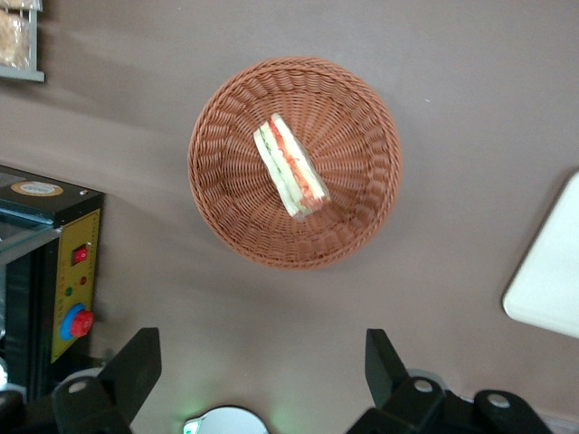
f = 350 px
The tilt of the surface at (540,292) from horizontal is 1 degree.
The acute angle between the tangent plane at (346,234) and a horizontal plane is 57 degrees.
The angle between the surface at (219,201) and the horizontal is 59 degrees.
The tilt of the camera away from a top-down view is 17 degrees.
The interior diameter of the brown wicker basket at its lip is 11 inches.
